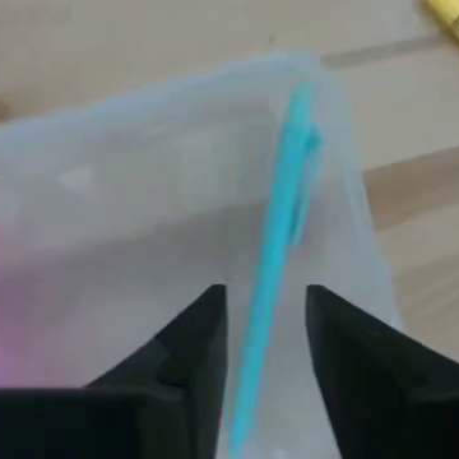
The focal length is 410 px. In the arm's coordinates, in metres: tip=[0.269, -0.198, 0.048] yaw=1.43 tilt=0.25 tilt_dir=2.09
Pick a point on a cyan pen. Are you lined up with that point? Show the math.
Cyan pen: pixel (282, 203)
Spot straight below the gripper: (230, 255)
Gap right in the picture: about 0.020 m
Gap up in the picture: about 0.021 m
Picture right, in the arm's axes = (cos(yaw), sin(yaw)) = (cos(1.43), sin(1.43)) = (0.140, 0.990)
Picture up, in the arm's axes = (-sin(yaw), cos(yaw)) = (-0.990, 0.140)
Move = gap right * picture right + gap up * picture up = 0.020 * (0.140, 0.990) + 0.021 * (-0.990, 0.140) = (-0.018, 0.023) m
Target = tip + move = (0.269, -0.198) + (-0.018, 0.023) = (0.251, -0.175) m
Length of the move = sqrt((-0.018)^2 + 0.023^2) = 0.029 m
Lined up (within 0.02 m)? 0.029 >= 0.02, so no
